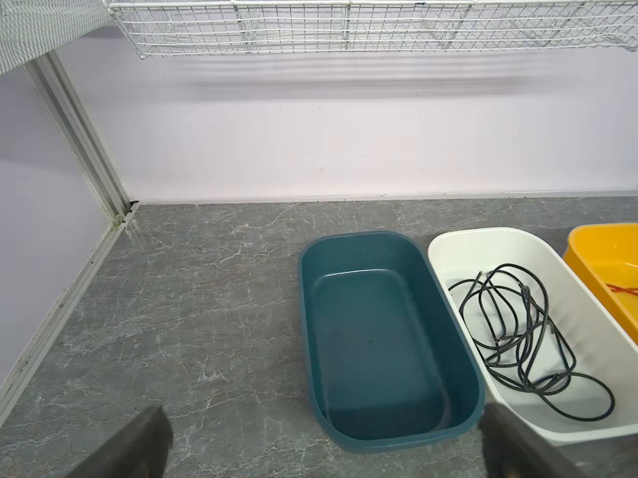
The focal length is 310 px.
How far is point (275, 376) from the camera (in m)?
0.364
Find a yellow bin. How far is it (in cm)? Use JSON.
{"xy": [624, 254], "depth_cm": 45.7}
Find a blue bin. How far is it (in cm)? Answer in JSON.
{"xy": [395, 382], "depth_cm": 35.4}
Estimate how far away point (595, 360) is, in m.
0.347
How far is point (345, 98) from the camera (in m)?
0.513
